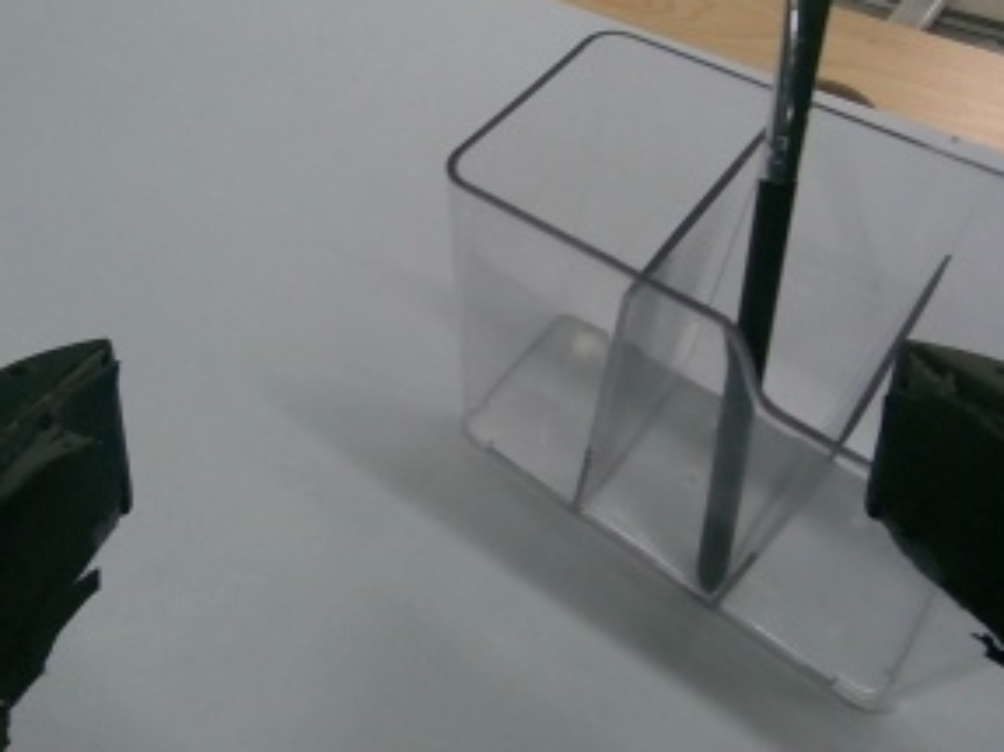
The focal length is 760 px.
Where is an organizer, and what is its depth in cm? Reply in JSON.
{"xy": [946, 253], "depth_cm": 15.3}
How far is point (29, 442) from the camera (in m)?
0.071
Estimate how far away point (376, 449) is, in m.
0.226
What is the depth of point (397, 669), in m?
0.189
